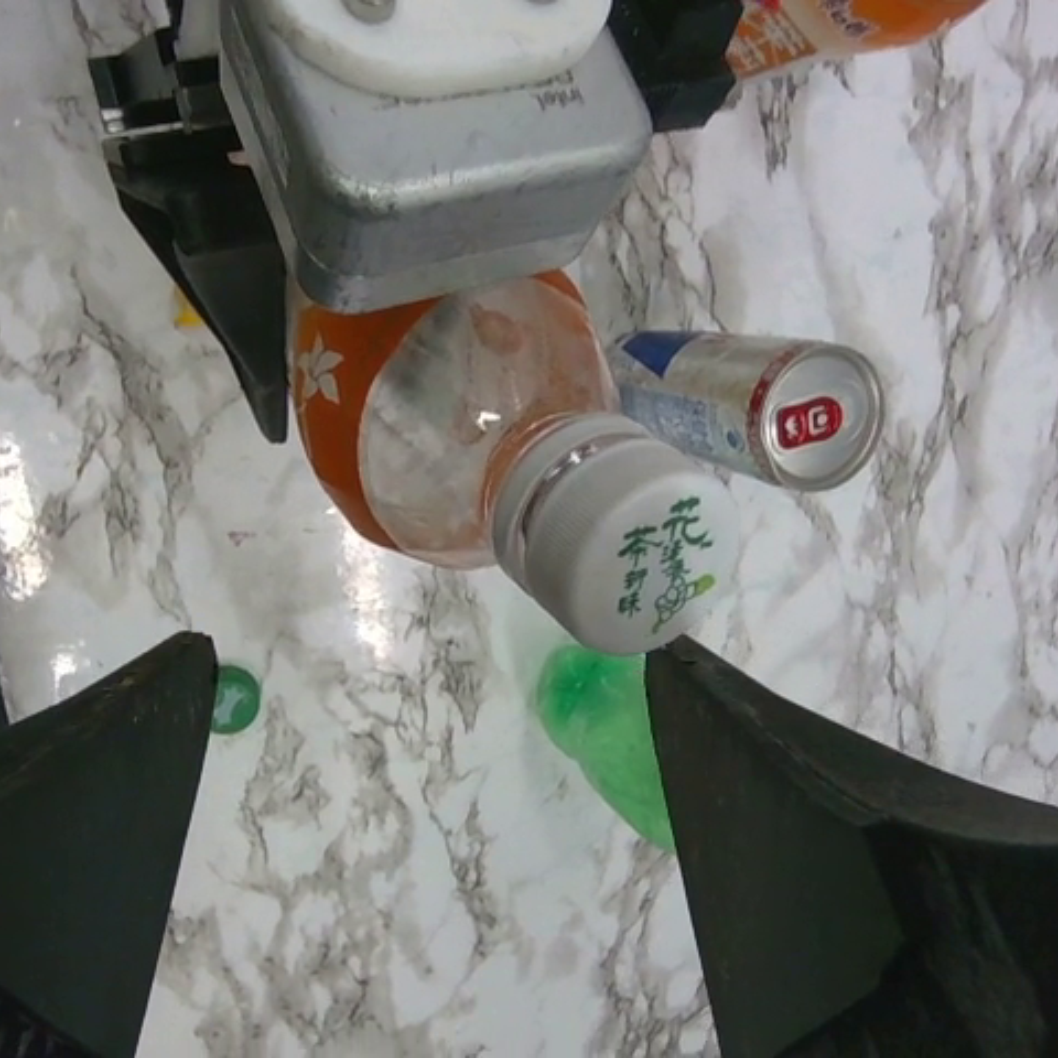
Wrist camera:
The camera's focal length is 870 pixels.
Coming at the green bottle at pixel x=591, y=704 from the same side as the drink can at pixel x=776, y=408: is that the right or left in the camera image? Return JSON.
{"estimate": "right"}
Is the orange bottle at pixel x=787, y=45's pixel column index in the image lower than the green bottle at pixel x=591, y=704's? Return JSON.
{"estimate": "no"}
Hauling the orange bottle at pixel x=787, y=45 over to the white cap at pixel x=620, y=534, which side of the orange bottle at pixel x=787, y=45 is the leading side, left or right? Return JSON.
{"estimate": "left"}
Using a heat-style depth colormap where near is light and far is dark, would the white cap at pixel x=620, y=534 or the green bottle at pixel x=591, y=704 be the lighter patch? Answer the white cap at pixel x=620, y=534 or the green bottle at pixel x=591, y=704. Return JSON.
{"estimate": "the white cap"}
